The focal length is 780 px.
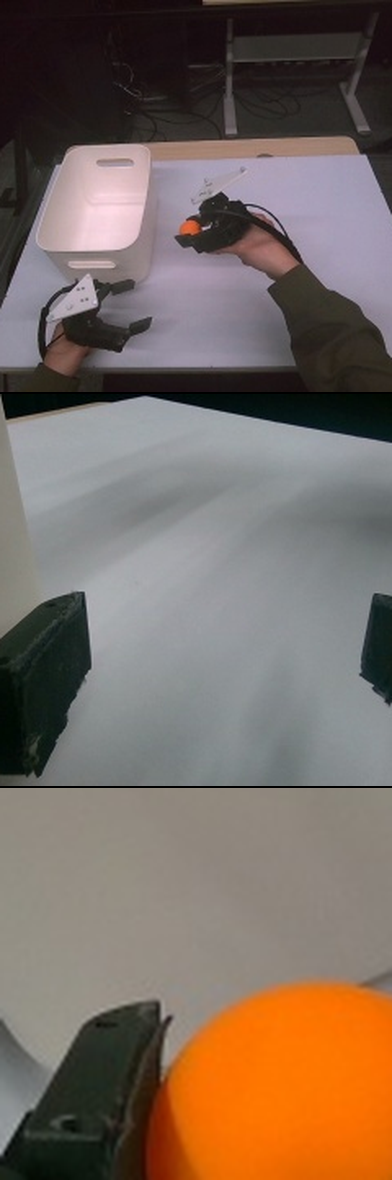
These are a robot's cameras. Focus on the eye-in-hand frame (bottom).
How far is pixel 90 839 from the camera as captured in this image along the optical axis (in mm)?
159

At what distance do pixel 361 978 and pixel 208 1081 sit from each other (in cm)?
19.1

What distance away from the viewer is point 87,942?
18.8 cm

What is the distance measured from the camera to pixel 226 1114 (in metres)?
0.07

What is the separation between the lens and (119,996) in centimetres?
20.9

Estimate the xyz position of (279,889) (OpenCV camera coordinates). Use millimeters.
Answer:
(21, -24, 197)

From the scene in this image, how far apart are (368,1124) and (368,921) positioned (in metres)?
0.17

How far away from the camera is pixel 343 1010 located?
0.231 ft

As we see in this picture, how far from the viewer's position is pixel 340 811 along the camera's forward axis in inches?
7.14

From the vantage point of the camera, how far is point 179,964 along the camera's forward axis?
20.7cm

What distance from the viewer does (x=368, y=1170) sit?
0.206ft

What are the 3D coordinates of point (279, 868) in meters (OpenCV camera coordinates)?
(0.021, -0.028, 0.190)

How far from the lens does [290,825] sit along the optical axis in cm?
17.8

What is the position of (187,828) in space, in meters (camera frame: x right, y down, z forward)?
(-0.002, -0.033, 0.167)
